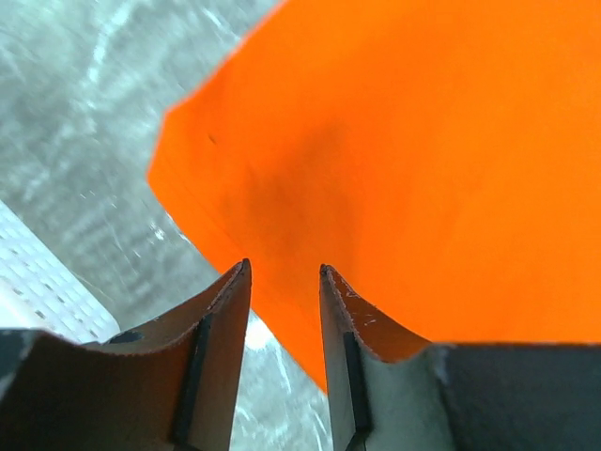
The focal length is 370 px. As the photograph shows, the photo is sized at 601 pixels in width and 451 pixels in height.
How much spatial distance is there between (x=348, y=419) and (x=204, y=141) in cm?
18.3

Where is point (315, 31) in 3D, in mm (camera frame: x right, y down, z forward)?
(10, -114, 211)

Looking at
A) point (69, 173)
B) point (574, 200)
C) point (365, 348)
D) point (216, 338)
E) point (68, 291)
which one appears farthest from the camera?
point (574, 200)

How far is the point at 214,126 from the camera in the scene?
0.215 metres

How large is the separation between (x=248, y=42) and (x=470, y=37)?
0.433 feet

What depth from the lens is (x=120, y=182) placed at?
0.709ft

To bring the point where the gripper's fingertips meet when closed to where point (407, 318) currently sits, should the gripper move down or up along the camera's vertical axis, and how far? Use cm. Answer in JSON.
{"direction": "down", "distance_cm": 4.3}

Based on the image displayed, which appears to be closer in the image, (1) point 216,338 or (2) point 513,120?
(1) point 216,338

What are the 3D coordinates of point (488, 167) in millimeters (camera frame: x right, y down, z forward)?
(121, -38, 233)

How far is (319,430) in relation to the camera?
25.7 cm

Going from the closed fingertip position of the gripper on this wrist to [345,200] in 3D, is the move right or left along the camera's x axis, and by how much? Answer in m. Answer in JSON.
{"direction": "right", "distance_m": 0.035}

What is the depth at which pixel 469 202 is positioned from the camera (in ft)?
0.776

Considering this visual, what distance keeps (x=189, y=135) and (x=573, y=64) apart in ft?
0.785

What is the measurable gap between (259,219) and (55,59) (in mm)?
144

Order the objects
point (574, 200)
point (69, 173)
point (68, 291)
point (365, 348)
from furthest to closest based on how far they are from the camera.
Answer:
point (574, 200), point (69, 173), point (68, 291), point (365, 348)

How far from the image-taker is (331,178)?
227 millimetres

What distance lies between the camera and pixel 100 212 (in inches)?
8.58

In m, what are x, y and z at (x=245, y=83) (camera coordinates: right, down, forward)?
(-0.031, -0.084, 0.213)

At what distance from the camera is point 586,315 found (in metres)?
0.258

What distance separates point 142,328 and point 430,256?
20.0cm

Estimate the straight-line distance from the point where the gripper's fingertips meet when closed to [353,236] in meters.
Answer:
0.095

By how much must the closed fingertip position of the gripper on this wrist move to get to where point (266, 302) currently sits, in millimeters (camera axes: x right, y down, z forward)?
(-15, 30, 88)

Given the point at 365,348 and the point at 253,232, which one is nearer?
the point at 365,348

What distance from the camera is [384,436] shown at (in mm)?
53

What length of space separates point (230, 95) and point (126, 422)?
19.3 cm

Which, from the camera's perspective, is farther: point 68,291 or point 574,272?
point 574,272

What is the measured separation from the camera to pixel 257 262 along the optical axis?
232 millimetres
